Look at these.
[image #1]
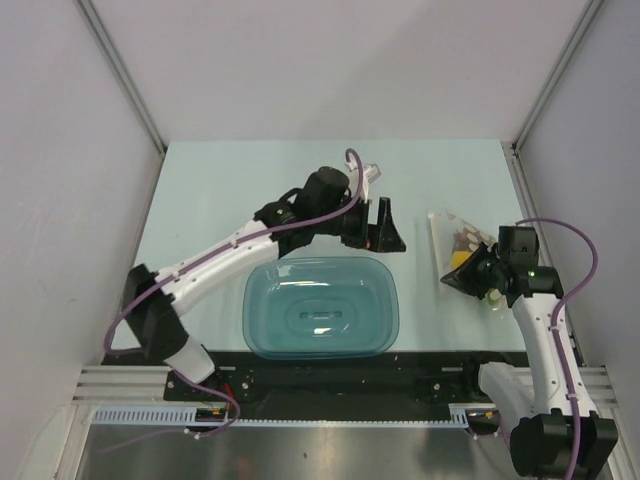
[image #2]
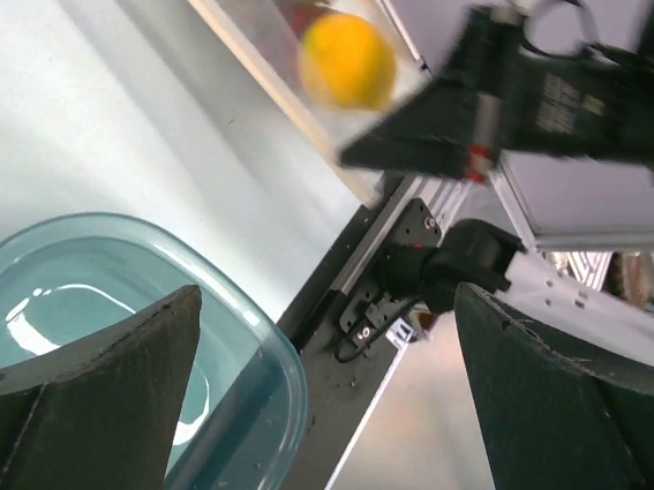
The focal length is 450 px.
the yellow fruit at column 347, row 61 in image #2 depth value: 302 millimeters
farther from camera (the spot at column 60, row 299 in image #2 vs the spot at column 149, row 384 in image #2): the spot at column 60, row 299 in image #2
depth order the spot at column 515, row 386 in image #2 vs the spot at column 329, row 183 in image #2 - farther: the spot at column 329, row 183 in image #2
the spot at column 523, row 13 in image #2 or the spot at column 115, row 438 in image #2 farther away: the spot at column 523, row 13 in image #2
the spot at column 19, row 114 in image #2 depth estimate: 297 millimeters
